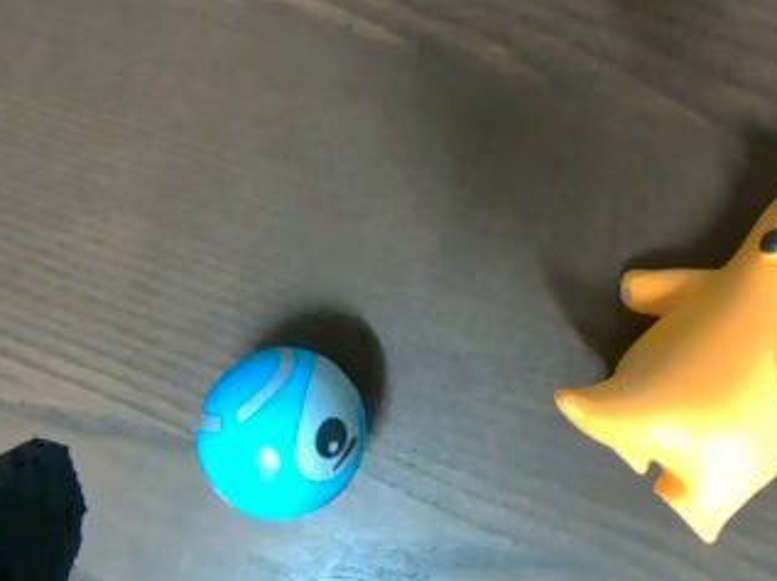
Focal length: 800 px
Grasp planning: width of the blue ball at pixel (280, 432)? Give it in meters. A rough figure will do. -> 0.06 m
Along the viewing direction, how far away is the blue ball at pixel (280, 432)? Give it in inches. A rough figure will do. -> 10 in
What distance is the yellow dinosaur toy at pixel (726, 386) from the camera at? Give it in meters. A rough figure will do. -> 0.26 m
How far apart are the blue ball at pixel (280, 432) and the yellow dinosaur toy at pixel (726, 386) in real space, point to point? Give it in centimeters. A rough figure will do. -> 15 cm
